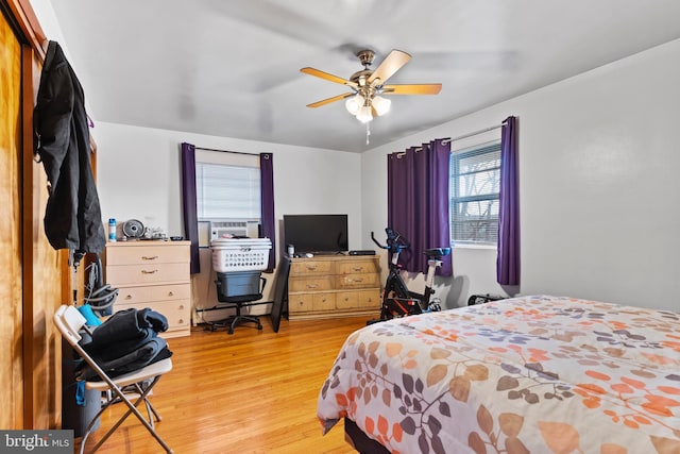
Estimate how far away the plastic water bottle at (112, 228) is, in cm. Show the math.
Edge pixels: (112, 217), (112, 242)
Physical size ~ 26.1 cm
Size in pixels = 242 - 217 = 25 px
Focal length ~ 330 px
Distance from the camera = focal length * physical size / size in pixels = 330 * 26.1 / 25 = 344.5 cm
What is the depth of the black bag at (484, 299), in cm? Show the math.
Edge pixels: (467, 304), (505, 297)
Physical size ~ 37.5 cm
Size in pixels = sqrt((505 - 467)**2 + (304 - 297)**2) = 39 px
Distance from the camera = focal length * physical size / size in pixels = 330 * 37.5 / 39 = 317.3 cm
